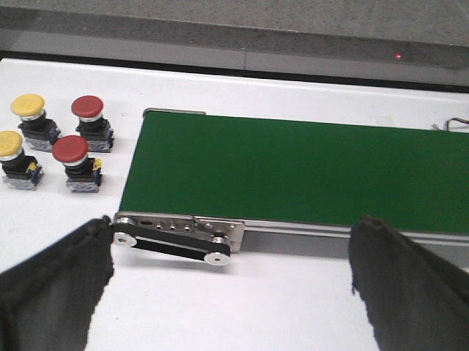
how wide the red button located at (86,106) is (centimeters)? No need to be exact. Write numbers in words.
four centimetres
